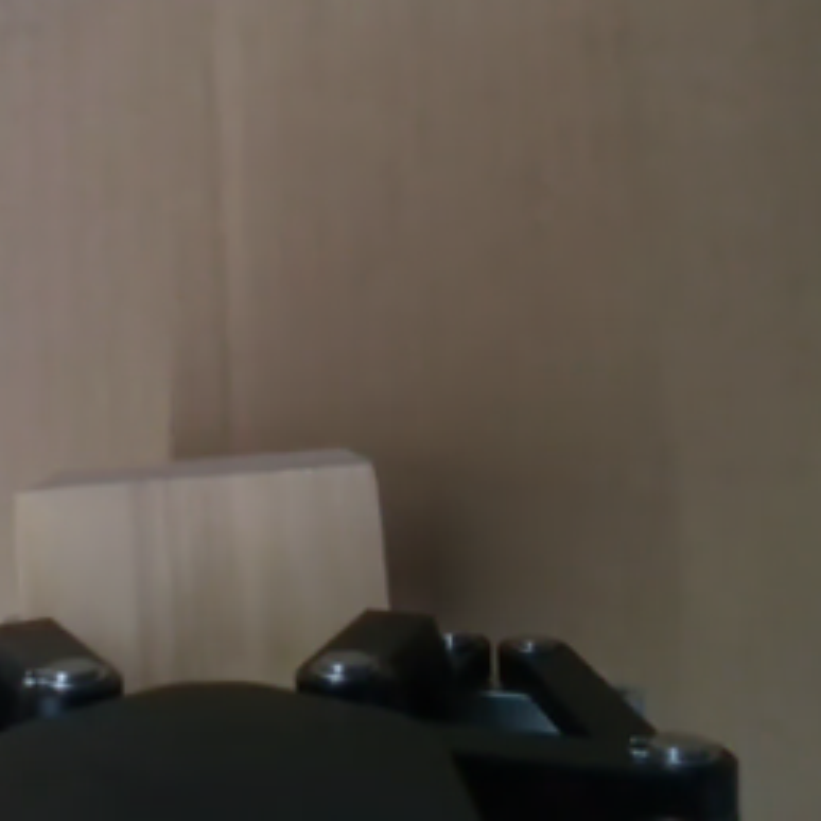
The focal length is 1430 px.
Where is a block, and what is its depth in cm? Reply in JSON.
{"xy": [198, 542], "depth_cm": 19.0}
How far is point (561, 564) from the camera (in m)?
0.311
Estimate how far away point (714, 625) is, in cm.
30.9
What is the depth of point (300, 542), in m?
0.190
